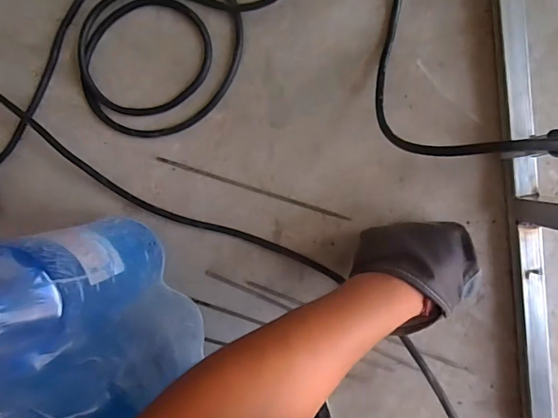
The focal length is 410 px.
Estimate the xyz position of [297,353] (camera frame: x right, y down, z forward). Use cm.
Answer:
(1.3, 10.5, 29.9)

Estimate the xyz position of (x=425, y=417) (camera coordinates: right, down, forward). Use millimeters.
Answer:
(180, 257, 510)

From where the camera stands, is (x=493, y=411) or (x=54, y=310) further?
(x=493, y=411)

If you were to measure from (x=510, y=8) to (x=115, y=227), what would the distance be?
1.573ft

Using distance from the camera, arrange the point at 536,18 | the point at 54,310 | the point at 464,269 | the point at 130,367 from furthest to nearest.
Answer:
the point at 536,18 > the point at 464,269 > the point at 130,367 > the point at 54,310

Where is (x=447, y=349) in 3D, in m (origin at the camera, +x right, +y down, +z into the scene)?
(0.200, 0.167, 0.493)

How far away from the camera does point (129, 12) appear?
0.506m

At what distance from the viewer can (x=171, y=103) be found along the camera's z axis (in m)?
0.511

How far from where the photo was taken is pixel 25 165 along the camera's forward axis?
1.737ft

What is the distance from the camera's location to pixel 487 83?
466 millimetres

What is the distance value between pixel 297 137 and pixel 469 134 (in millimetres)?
195

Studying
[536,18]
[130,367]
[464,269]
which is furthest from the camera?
[536,18]

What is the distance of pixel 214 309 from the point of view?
52.4 centimetres

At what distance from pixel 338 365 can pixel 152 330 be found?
0.665ft

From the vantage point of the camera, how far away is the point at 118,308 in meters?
0.392

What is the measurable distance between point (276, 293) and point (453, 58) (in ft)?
1.132

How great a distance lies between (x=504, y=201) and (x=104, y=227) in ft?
1.457

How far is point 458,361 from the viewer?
0.495 metres

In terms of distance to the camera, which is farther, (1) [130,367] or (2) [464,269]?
(2) [464,269]

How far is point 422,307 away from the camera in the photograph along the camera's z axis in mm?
374

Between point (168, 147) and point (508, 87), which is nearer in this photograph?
point (508, 87)

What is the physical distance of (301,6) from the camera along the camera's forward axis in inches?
19.19

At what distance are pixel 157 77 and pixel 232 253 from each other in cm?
23.3
